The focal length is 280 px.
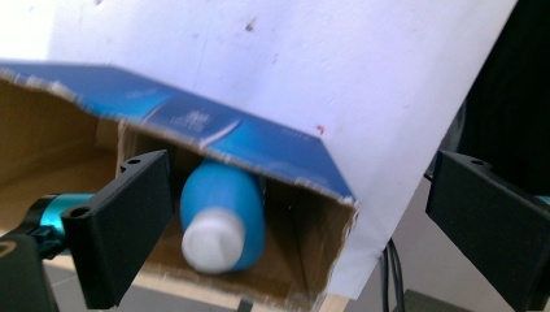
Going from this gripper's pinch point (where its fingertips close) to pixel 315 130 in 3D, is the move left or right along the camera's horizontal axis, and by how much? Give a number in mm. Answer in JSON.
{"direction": "right", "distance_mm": 39}

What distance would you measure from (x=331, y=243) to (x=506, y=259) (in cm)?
13.0

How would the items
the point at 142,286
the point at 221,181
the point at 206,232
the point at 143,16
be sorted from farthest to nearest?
the point at 142,286
the point at 143,16
the point at 221,181
the point at 206,232

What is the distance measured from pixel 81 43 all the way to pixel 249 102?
7.49 inches

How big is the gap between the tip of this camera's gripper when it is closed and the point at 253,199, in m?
0.071

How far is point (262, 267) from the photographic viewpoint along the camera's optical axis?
0.724ft

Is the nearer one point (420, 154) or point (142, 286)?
point (420, 154)

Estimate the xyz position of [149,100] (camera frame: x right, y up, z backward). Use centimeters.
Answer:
(-9.6, 4.3, -21.6)

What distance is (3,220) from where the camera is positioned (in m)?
0.187

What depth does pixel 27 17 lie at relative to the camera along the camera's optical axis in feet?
0.954

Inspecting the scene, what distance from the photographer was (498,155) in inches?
13.83

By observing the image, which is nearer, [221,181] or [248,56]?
[221,181]

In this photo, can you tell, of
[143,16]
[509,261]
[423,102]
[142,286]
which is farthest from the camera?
[142,286]

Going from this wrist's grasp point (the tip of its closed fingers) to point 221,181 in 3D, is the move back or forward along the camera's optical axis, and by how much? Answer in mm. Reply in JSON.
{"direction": "forward", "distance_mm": 57}

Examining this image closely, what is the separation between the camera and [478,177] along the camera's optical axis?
80 millimetres

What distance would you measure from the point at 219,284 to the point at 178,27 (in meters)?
0.255

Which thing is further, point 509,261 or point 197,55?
point 197,55

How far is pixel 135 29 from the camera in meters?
0.297

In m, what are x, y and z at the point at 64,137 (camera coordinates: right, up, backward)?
(-0.203, 0.018, -0.268)

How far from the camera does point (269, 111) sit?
0.327 meters

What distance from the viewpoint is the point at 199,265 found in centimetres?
15.4

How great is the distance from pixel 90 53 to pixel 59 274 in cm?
30.2

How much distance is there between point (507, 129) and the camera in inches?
13.31

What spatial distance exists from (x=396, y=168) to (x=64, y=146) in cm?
36.7

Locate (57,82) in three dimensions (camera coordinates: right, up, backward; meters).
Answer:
(-0.130, 0.044, -0.167)

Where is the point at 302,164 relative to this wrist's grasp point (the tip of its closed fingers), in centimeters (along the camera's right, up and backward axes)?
(1.0, 0.2, -9.0)

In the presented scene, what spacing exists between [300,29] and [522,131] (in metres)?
0.291
